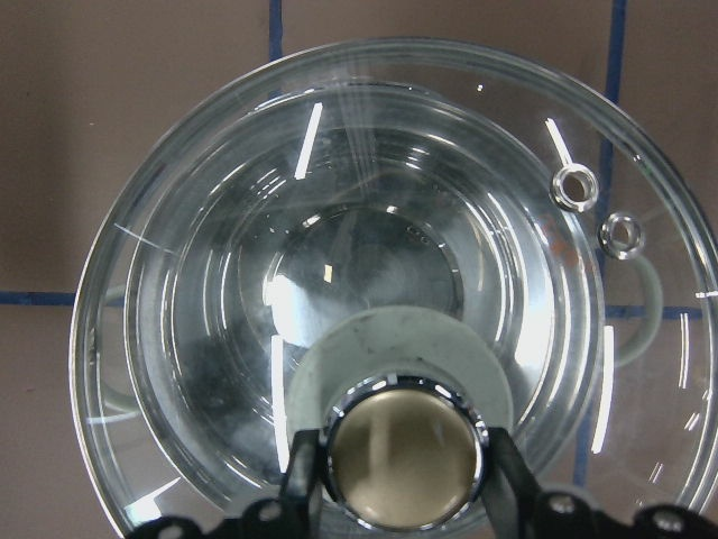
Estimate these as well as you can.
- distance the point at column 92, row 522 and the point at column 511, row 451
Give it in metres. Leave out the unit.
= 0.412
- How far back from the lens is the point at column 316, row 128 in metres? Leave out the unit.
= 0.216
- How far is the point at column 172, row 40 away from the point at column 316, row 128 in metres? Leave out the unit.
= 0.222
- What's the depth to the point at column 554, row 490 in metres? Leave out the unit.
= 0.118
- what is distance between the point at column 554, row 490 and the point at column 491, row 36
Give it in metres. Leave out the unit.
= 0.334
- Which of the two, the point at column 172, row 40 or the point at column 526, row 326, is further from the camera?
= point at column 172, row 40
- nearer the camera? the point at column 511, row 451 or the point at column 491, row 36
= point at column 511, row 451
